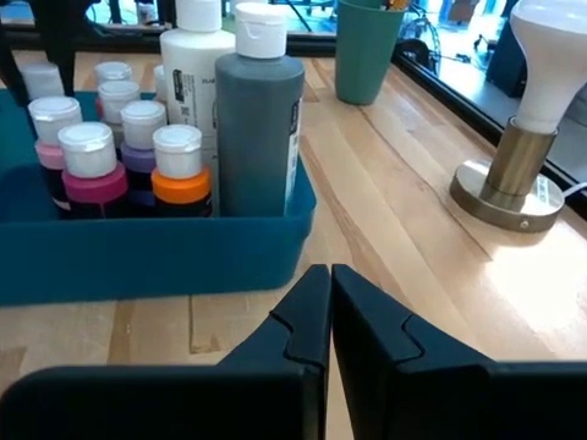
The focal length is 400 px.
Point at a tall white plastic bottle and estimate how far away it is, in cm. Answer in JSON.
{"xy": [195, 43], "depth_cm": 23.3}
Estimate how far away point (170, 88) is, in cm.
25.4
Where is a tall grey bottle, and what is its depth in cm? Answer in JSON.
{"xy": [259, 77], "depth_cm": 20.3}
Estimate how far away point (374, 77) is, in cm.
52.4
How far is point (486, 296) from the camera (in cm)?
28.3
